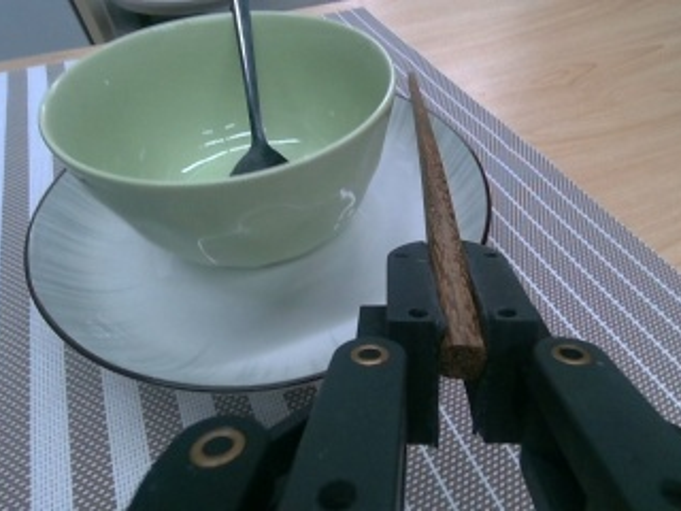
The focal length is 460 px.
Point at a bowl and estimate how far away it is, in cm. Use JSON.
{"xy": [143, 124], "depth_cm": 18.9}
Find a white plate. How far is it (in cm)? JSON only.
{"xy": [188, 324], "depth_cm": 17.3}
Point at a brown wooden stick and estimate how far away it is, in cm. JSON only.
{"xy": [464, 354], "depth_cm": 8.0}
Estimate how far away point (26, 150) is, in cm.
25.6
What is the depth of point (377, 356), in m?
0.072
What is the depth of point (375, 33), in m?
0.361
